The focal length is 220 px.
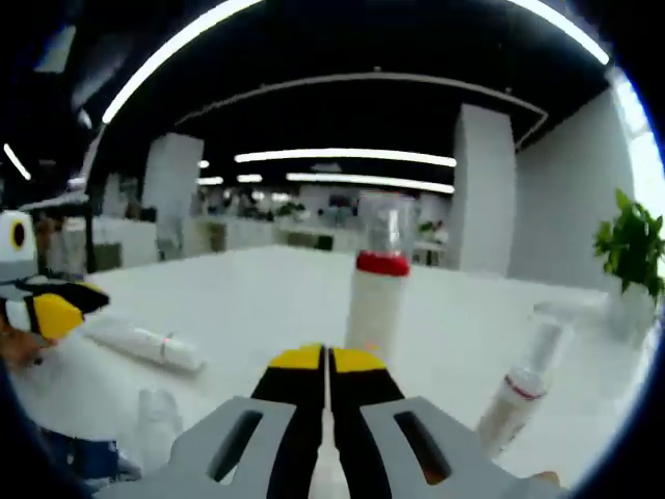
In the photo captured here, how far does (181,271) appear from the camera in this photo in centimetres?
46.2

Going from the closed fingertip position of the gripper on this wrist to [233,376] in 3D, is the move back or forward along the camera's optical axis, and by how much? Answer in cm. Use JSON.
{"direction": "forward", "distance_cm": 4.5}

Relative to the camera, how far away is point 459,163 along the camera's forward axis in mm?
2463

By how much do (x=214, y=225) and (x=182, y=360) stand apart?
325.1cm

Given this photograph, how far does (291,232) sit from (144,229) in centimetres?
167.2

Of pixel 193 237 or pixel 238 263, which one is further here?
pixel 193 237

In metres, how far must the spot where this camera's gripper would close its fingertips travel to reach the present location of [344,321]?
0.212

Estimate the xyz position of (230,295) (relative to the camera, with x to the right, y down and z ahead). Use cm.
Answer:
(-18.4, 8.5, 37.5)

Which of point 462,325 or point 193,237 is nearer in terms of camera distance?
point 462,325

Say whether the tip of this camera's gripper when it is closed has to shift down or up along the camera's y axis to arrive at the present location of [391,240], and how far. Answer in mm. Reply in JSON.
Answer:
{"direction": "up", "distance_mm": 61}

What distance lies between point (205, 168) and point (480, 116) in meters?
5.294

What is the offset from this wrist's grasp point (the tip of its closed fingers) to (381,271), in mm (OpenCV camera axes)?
(22, -42, 9)

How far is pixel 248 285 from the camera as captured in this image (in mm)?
452

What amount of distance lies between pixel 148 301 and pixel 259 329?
0.691 ft

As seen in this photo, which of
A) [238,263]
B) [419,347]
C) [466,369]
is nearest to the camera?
[466,369]

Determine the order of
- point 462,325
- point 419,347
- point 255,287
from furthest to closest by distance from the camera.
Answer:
point 255,287 > point 462,325 > point 419,347

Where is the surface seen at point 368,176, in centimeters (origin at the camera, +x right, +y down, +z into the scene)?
(78.8, -150.0, 428.6)

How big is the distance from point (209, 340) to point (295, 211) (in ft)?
12.879

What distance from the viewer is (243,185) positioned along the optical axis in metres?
4.590

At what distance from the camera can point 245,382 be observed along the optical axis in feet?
0.557

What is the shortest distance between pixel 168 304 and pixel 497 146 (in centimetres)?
332.4

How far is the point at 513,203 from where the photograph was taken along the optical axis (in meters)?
2.015

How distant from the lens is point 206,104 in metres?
2.707

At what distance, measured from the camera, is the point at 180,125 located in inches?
120.66

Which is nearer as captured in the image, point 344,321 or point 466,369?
point 466,369

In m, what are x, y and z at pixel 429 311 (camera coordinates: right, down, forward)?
(0.195, 0.119, 0.389)

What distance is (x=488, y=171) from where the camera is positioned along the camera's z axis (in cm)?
210.9
